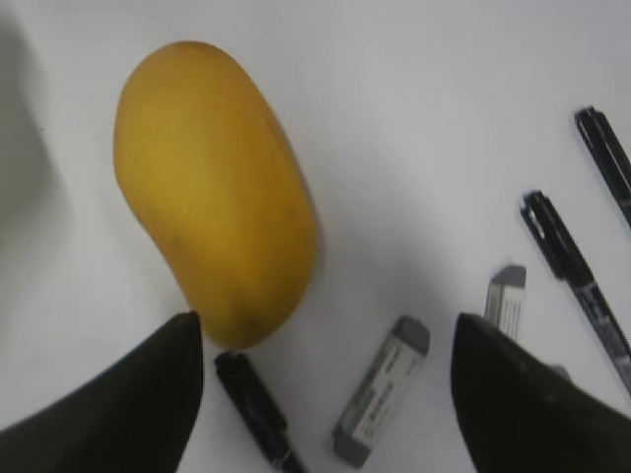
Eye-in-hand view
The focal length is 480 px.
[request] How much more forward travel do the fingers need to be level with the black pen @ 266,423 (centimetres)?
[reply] The approach-axis offset between the TCP and the black pen @ 266,423 is 6.7 cm.
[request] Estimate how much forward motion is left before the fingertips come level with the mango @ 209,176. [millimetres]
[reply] In the gripper's forward direction, the gap from the tips to the mango @ 209,176 measures 69 mm.
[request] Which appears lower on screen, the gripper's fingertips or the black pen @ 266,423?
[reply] The black pen @ 266,423 is lower in the image.
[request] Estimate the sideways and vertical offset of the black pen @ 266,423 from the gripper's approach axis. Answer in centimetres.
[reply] The sideways and vertical offset from the gripper's axis to the black pen @ 266,423 is 2.4 cm to the left and 8.3 cm down.
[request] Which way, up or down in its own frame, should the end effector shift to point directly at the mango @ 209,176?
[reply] To aim directly at the mango @ 209,176, the end effector must shift, in its own frame, up.
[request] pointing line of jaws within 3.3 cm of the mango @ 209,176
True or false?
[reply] false
